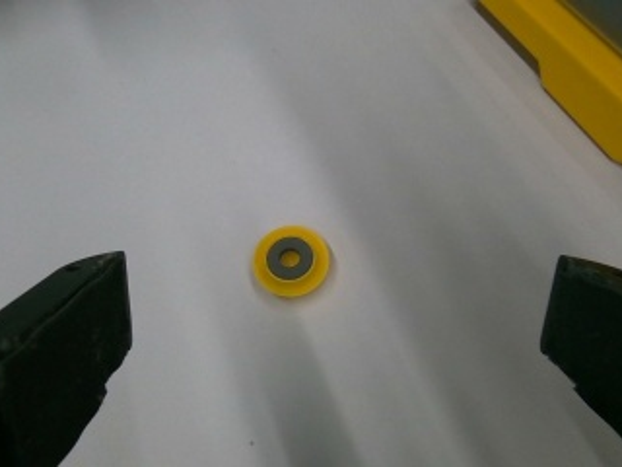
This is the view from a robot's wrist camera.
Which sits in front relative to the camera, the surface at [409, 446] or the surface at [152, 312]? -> The surface at [409, 446].
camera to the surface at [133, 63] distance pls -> 0.23m.
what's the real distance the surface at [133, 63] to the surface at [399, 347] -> 0.20m.
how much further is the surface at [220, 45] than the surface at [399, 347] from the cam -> 0.08m.
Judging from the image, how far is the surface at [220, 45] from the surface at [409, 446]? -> 0.21m.
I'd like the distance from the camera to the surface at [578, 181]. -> 0.18m.
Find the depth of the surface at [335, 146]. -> 0.19m.
